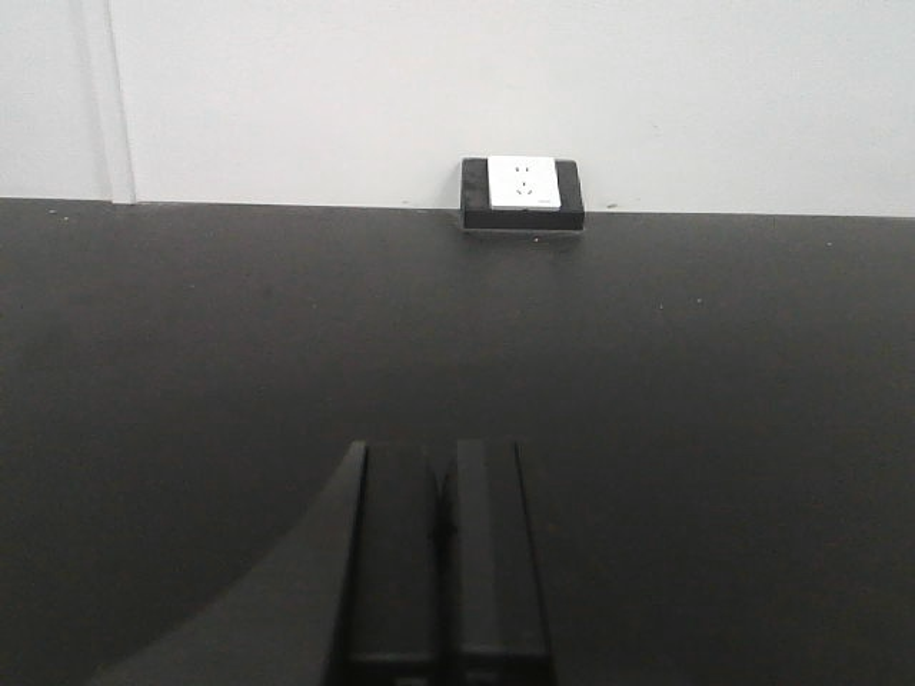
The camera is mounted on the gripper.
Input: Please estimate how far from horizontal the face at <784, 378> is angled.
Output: Roughly 0 deg
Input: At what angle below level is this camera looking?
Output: Roughly 27 deg
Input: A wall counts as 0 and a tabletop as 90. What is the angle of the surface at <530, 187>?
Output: Roughly 58 deg
